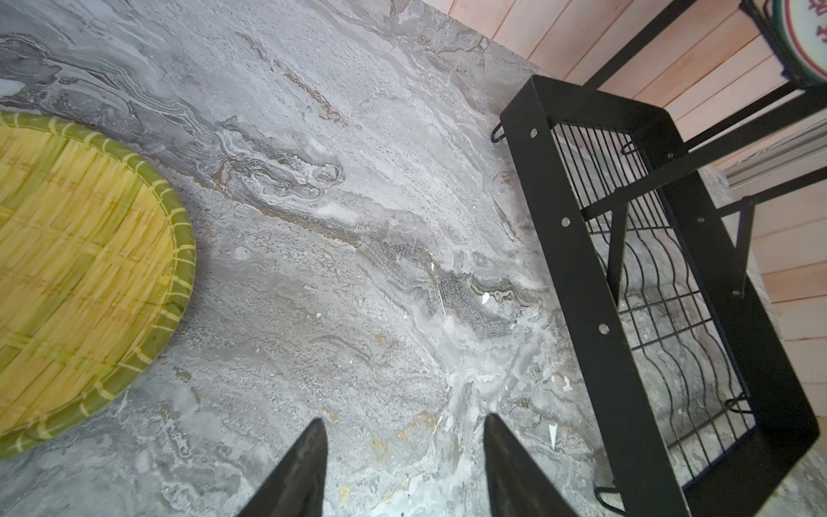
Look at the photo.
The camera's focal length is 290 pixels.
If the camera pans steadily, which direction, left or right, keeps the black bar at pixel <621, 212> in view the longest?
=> Right.
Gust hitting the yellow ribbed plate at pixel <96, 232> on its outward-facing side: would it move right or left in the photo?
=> Right.
